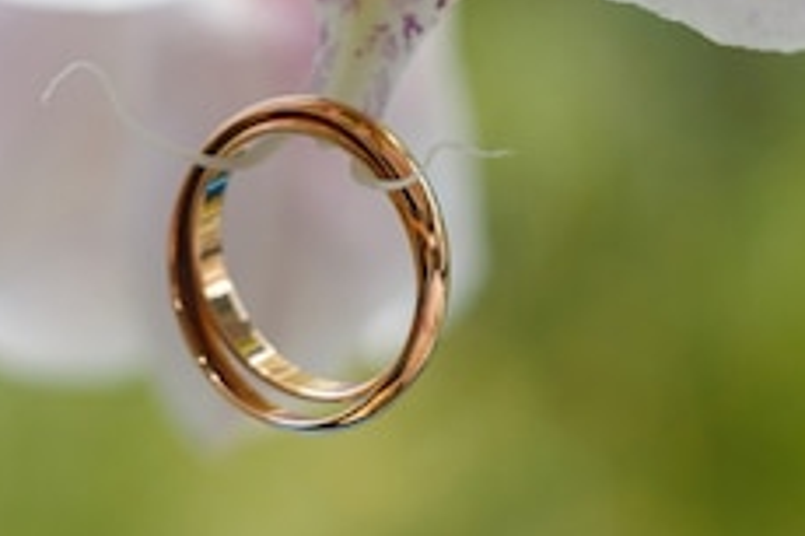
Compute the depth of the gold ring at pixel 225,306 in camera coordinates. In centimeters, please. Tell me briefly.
In camera coordinates, the gold ring at pixel 225,306 has a depth of 30.0 centimeters.
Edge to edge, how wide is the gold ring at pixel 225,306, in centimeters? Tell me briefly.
The gold ring at pixel 225,306 is approximately 2.2 centimeters in width.
